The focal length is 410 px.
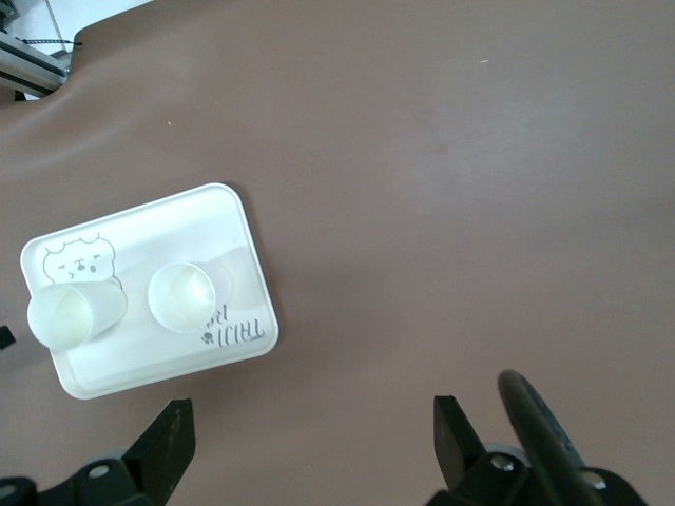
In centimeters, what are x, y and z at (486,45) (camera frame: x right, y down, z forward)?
(16.8, -23.9, 46.4)

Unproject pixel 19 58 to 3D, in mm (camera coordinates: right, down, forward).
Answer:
(-352, -216, 446)

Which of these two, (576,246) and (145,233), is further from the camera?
(145,233)

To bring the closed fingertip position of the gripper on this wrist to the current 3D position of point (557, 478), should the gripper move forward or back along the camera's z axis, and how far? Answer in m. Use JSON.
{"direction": "back", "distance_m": 0.069}

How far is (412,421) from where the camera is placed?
0.509 metres

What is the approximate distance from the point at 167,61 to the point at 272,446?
50.4 centimetres

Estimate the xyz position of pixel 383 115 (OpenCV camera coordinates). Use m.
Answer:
(0.051, -0.165, 0.481)

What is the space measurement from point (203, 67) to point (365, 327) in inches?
14.73

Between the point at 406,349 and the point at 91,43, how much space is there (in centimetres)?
54.5

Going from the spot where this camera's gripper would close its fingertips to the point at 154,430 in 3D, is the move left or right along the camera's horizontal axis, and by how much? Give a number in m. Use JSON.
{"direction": "left", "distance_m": 0.046}

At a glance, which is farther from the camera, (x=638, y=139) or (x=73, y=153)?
(x=73, y=153)

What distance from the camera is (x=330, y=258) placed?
1.646 feet

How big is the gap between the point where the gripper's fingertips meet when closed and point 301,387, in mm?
374

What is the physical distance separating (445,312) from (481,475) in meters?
0.406

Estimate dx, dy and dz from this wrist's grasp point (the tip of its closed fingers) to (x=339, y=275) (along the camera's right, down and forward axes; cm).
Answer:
(1.0, -3.4, 33.9)

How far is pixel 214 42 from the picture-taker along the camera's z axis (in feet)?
1.606

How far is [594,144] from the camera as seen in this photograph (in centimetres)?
46.2

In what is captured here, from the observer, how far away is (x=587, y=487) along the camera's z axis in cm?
9.1

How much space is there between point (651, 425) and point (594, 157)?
325mm

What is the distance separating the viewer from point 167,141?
1.660 ft

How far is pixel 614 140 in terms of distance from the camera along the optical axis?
46.0cm

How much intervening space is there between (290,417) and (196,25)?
50.1cm

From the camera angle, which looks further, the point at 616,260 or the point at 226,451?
the point at 226,451

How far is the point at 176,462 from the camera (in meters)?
0.133

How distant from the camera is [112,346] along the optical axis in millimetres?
536
